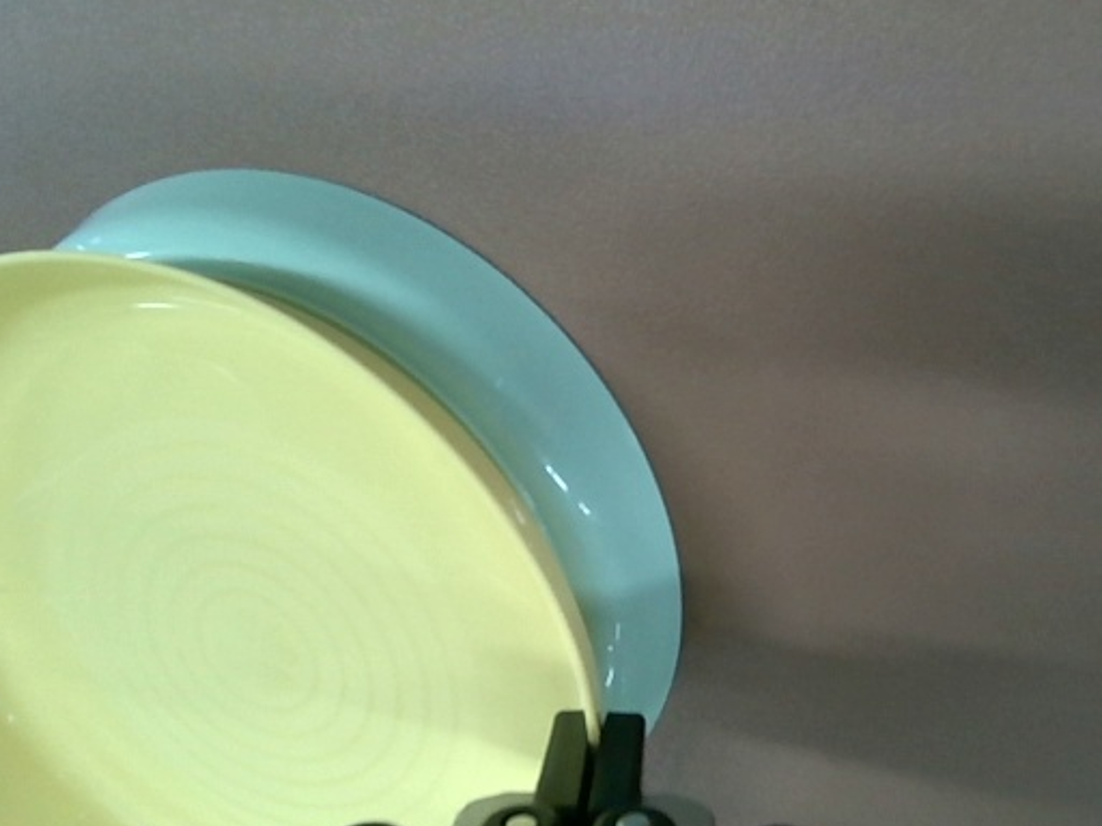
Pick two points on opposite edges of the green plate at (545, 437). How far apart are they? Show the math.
Real span ≈ 13.7 cm
Edge pixels: (179, 175), (684, 601)
Apparent span = √((684 − 179)² + (601 − 175)²) = 661 px
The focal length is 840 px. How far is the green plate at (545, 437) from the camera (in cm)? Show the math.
Distance from the camera = focal length × real span ÷ apparent span = 840 × 13.7 ÷ 661 = 17.4 cm
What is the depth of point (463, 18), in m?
0.143
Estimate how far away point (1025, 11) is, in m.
0.123
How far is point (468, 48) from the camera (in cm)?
14.5
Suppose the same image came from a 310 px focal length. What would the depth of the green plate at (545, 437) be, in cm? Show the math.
Distance from the camera = focal length × real span ÷ apparent span = 310 × 13.7 ÷ 661 = 6.4 cm
